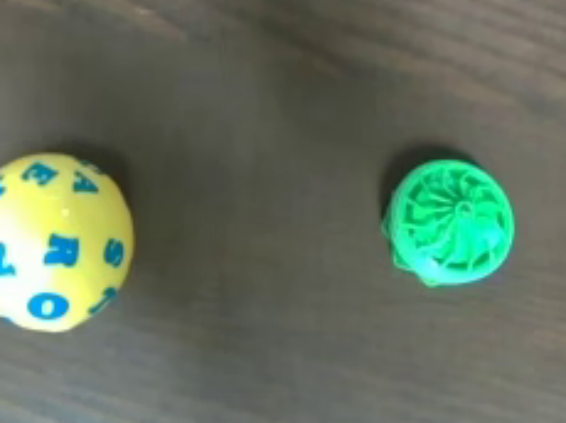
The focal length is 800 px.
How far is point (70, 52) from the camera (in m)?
0.370
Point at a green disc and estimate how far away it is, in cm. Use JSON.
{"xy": [451, 215], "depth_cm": 32.7}
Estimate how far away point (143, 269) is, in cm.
34.0
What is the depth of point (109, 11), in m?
0.379
